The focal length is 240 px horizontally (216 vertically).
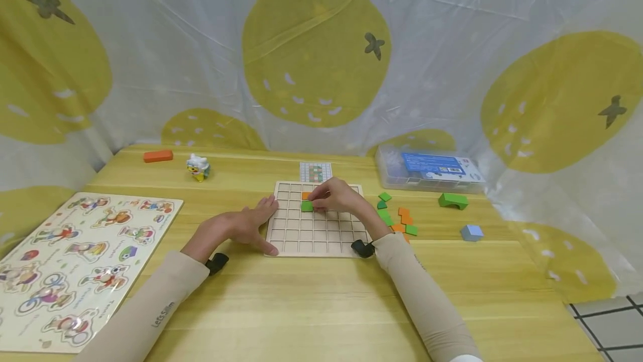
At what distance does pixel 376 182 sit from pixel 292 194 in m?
0.234

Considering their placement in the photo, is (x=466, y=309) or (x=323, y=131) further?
(x=323, y=131)

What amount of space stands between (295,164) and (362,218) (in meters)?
0.318

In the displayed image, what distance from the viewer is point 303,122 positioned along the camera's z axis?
635 millimetres

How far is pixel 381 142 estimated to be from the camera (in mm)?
702

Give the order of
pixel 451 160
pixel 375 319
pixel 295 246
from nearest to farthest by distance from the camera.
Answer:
pixel 375 319, pixel 295 246, pixel 451 160

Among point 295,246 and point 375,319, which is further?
point 295,246

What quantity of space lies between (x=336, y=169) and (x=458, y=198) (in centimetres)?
32.6

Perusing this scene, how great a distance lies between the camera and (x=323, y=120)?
0.630m

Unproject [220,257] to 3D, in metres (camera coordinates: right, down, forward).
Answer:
(-0.197, 0.153, 0.431)

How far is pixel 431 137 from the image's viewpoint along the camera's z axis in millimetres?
693

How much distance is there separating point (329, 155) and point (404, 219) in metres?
0.310

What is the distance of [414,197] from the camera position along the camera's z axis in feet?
2.065

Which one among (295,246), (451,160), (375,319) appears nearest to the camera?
(375,319)

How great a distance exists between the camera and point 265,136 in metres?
0.670

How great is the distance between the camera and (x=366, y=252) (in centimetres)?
46.8

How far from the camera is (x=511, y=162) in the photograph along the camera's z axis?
2.026 ft

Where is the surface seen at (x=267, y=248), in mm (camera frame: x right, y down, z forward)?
(-119, 145, 462)

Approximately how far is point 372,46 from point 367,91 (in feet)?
0.352

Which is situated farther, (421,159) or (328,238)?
(421,159)

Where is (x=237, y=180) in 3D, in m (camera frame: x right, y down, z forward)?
(-0.231, -0.003, 0.598)

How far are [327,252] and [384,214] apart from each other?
183 mm

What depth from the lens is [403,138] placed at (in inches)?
27.20
